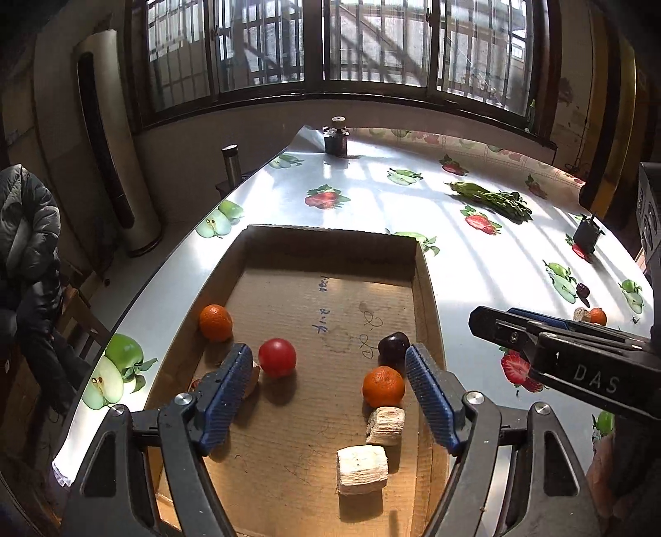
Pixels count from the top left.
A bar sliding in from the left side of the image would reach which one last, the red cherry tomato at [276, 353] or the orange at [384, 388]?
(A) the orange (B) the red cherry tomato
(A)
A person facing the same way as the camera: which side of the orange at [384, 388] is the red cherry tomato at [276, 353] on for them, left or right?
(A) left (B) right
(A)
